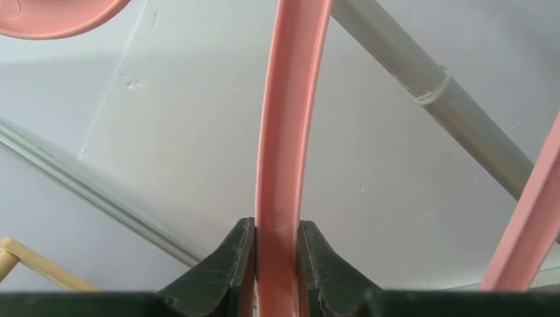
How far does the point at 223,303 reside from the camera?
6.9cm

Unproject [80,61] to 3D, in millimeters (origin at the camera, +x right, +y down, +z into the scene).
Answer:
(-277, -134, 551)

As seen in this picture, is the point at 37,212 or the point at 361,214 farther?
the point at 37,212

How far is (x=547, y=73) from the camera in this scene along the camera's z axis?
33.8cm

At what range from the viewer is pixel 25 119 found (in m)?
0.713

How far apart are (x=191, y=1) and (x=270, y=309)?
0.373 meters

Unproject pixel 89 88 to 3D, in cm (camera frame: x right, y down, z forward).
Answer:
(-28.3, -10.3, 58.6)

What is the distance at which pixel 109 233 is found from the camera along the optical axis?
79.9cm

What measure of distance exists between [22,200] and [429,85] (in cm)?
79.6

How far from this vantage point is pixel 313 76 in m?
0.127

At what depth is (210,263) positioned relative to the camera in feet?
0.316

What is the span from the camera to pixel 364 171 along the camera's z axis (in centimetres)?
49.9

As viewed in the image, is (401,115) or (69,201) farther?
(69,201)

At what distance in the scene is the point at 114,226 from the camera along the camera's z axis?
0.809m

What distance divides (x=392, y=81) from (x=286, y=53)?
0.985 ft

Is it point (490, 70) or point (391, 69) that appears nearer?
point (391, 69)

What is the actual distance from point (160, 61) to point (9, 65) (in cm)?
29.9
